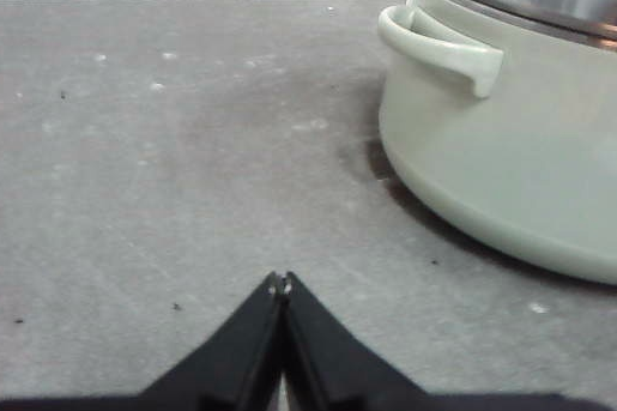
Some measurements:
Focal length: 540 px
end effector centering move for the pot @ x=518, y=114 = Right: 4 inches / up: 0 inches
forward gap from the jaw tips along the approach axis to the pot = 5 inches
